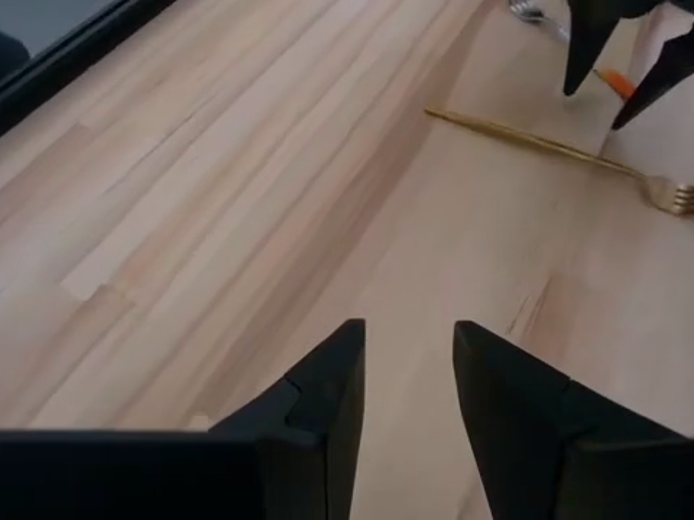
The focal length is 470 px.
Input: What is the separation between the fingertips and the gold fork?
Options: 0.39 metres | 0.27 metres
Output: 0.27 metres
